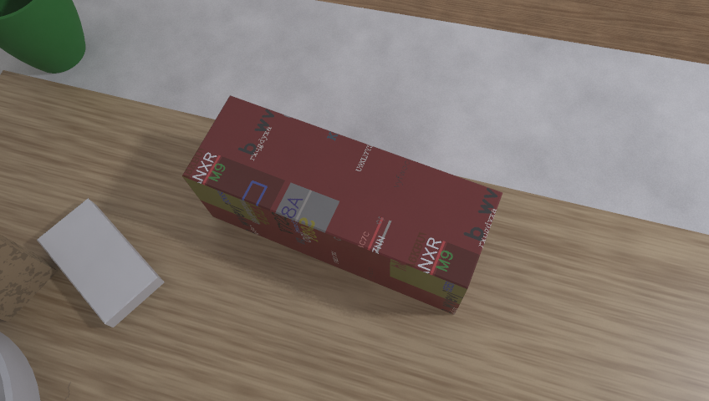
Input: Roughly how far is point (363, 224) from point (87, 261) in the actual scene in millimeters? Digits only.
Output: 173
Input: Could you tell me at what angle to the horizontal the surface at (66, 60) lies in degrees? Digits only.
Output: 73
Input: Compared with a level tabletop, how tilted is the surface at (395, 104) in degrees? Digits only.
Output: 0
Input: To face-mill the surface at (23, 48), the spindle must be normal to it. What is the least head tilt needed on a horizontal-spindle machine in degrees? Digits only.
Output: 7
